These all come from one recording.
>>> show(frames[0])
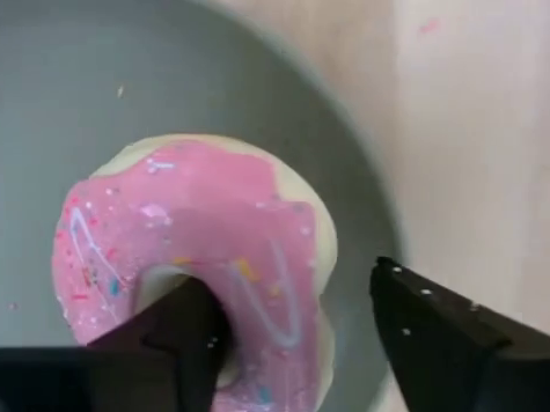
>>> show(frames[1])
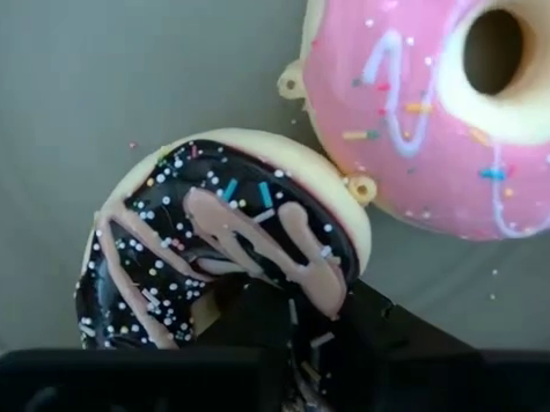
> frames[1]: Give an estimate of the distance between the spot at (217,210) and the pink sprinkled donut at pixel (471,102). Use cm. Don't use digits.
Six centimetres.
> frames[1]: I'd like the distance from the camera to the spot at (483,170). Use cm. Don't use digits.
Seven centimetres.
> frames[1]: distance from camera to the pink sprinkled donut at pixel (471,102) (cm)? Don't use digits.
Eight centimetres.
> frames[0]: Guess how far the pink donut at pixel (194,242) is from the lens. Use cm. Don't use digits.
Eight centimetres.
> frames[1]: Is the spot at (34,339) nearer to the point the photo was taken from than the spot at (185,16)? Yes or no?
No.
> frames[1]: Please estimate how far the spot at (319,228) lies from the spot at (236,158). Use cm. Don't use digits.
Two centimetres.
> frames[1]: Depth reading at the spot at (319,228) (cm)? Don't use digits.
Seven centimetres.
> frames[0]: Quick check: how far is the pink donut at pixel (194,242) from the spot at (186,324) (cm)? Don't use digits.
Two centimetres.
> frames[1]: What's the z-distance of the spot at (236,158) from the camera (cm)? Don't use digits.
Eight centimetres.
